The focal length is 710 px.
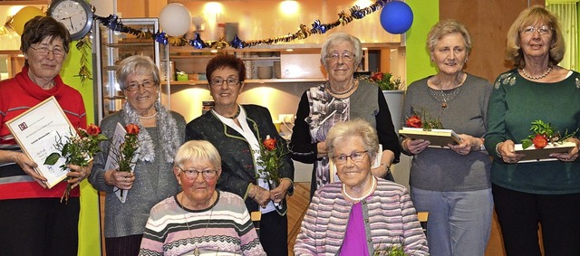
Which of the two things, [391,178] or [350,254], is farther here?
[391,178]

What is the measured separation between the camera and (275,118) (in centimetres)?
1018

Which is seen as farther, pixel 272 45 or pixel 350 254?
pixel 272 45

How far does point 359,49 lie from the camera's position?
379cm

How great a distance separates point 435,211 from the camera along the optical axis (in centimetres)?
361

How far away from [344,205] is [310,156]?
2.41 ft

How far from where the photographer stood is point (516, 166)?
3416 millimetres

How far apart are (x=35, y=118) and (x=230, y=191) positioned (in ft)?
3.25

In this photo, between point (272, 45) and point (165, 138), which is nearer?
point (165, 138)

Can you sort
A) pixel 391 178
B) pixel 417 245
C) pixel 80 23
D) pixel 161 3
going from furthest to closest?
pixel 161 3
pixel 80 23
pixel 391 178
pixel 417 245

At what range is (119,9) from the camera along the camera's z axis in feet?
25.3

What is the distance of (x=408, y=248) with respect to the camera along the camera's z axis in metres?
3.04

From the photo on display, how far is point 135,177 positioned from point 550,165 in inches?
78.2

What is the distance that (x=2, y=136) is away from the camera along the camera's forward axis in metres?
3.29

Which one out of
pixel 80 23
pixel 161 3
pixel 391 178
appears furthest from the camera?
pixel 161 3

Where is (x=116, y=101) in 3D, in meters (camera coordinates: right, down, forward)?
(-1.69, -0.26, 6.93)

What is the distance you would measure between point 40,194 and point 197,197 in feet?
2.61

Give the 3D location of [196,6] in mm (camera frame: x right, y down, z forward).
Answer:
(-1191, -1541, 9055)

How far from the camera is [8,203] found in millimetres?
3309

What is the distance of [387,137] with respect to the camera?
12.5 ft

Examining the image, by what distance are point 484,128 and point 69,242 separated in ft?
7.03

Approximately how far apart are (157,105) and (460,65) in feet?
5.14

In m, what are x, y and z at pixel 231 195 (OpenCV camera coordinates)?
(-0.27, 0.31, 3.28)
